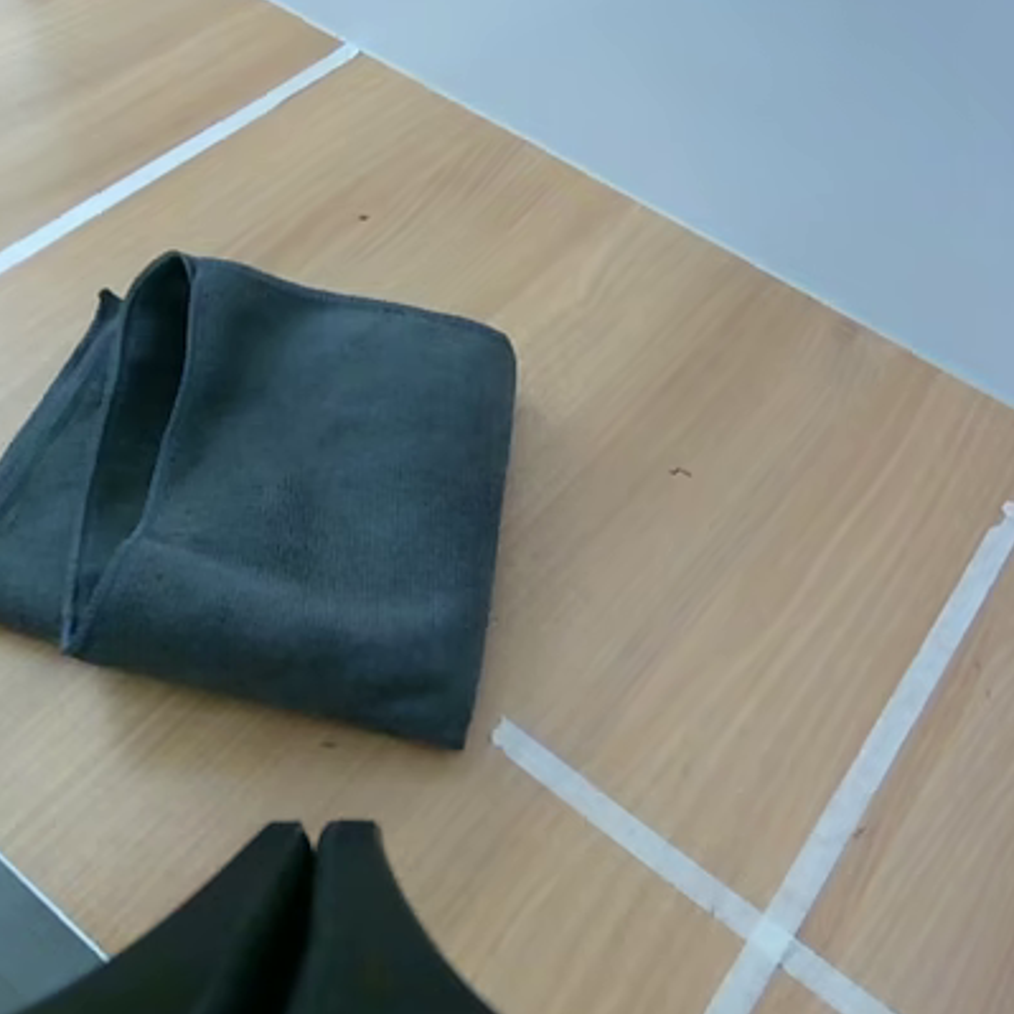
- Does the dark grey cloth towel measure wider than 10 centimetres across?
- Yes
- depth from camera for the dark grey cloth towel
- 36 centimetres
